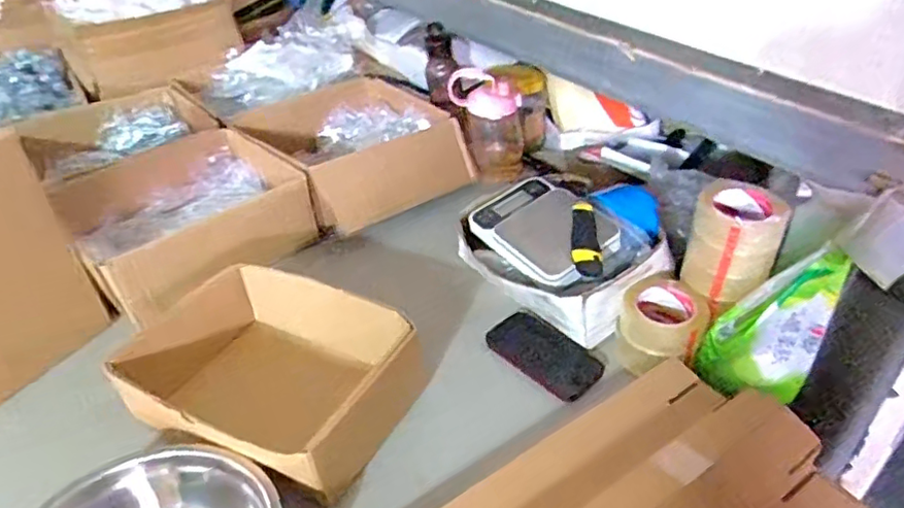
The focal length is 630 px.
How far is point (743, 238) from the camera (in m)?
0.808
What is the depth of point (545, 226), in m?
0.930
